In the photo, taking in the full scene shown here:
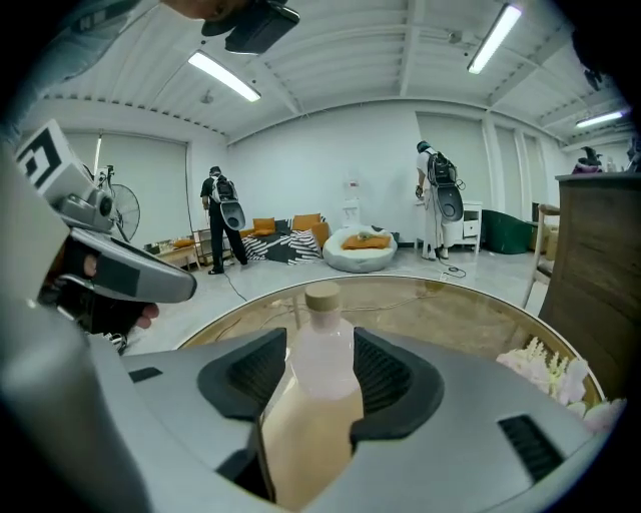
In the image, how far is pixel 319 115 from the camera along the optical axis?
218.7cm

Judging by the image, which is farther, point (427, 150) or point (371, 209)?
point (371, 209)

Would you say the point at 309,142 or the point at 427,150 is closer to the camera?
the point at 427,150

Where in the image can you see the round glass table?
(456, 313)

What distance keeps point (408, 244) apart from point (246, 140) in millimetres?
3873

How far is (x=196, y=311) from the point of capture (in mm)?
1016

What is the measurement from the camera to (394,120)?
1891 millimetres

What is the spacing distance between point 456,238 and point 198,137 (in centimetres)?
476.9

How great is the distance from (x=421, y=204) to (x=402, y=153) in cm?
92.2

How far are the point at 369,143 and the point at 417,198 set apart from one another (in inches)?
47.49

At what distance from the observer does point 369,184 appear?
7.523ft

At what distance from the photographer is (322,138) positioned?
229.9 centimetres

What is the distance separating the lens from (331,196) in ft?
8.274

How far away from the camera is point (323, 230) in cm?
242.1

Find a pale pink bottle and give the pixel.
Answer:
[324, 345]

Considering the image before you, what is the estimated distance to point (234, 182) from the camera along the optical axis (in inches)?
116.38

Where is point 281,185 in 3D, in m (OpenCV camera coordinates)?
(-0.717, -1.289, 2.712)

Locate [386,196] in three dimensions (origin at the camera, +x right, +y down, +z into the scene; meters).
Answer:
(1.090, -0.914, 2.258)

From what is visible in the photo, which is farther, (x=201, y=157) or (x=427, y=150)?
(x=201, y=157)
